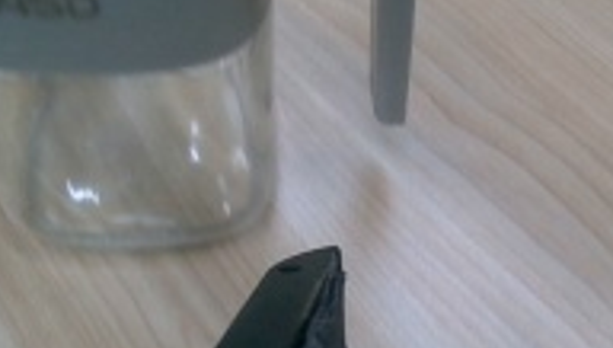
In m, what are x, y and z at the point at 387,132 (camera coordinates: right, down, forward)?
(0.028, -0.014, 0.235)

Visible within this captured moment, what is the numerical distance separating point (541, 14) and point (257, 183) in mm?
146

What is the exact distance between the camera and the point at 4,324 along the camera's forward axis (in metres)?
0.191

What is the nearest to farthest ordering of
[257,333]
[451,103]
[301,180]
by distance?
[257,333] → [301,180] → [451,103]

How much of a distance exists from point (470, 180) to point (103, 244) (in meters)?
0.111

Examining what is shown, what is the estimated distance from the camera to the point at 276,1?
0.273 metres

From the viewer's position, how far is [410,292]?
0.197 metres

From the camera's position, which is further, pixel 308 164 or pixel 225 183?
pixel 308 164

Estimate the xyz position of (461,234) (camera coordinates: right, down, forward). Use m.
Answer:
(0.048, 0.019, 0.210)

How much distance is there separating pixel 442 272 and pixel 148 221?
0.083 metres

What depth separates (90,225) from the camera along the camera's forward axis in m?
0.201

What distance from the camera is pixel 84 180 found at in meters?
0.194

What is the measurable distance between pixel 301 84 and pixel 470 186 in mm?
69

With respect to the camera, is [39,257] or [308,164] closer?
[39,257]

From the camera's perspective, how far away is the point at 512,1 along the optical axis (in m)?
0.281

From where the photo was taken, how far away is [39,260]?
0.667 ft

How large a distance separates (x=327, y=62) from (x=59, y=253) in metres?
0.109

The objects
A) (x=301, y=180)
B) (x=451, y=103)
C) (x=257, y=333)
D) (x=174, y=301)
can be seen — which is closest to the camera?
(x=257, y=333)

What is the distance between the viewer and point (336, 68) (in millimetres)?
252

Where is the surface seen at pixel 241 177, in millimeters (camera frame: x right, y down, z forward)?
(-17, 1, 203)

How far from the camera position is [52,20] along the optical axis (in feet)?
0.454

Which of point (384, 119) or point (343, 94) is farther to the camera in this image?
point (343, 94)

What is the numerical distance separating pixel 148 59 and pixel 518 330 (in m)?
0.120
